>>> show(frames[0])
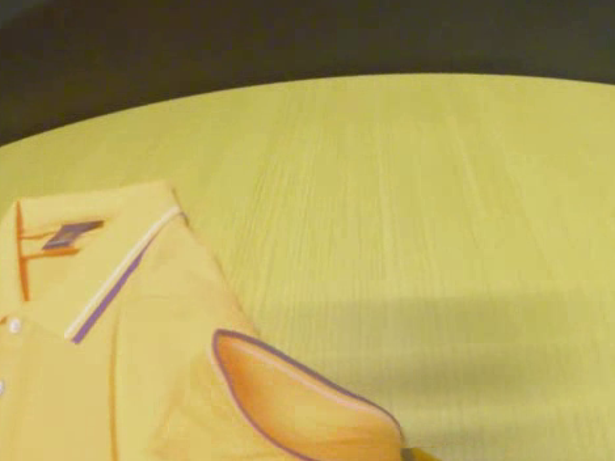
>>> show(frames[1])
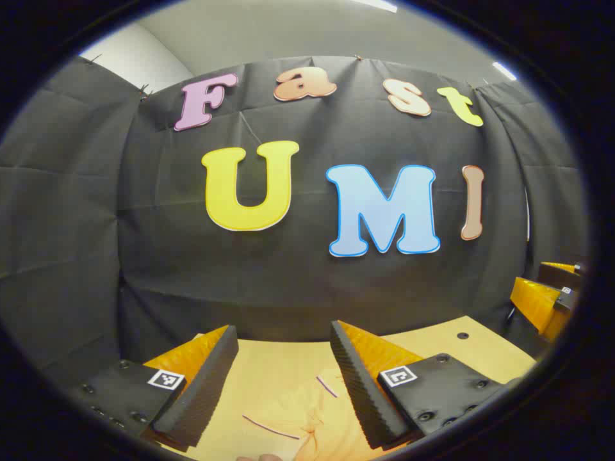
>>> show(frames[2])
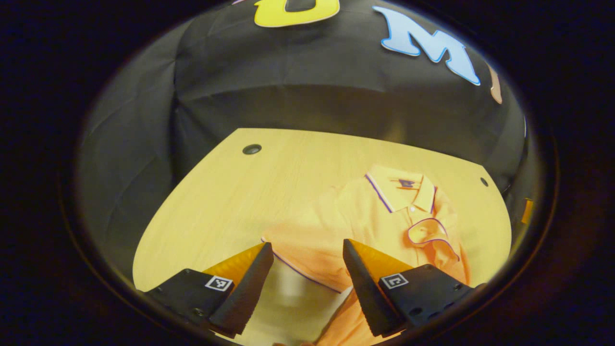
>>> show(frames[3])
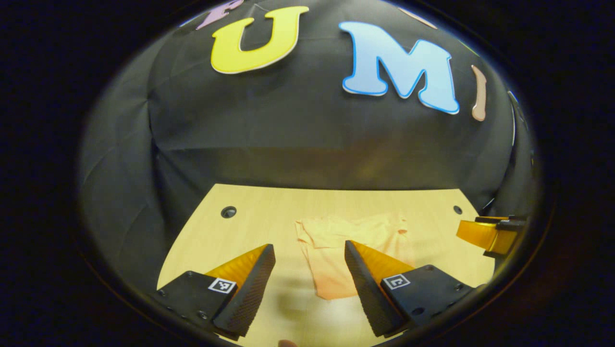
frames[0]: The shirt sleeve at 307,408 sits 15.1 cm from the camera.
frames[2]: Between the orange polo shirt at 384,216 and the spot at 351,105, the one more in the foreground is the orange polo shirt at 384,216.
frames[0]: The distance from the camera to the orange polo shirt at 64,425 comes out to 15.6 cm.
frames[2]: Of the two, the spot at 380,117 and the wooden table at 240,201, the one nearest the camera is the wooden table at 240,201.
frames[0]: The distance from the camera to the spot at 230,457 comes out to 14.1 cm.
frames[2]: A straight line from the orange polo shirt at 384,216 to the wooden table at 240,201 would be 27.5 cm long.
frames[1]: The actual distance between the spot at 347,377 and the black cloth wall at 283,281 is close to 59.3 cm.
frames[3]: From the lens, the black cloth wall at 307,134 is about 40.8 cm away.
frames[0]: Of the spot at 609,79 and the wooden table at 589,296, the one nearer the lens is the wooden table at 589,296.
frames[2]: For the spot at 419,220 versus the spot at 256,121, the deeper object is the spot at 256,121.
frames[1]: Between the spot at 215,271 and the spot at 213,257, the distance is 6.1 cm.
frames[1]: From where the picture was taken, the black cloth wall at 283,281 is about 66.2 cm away.
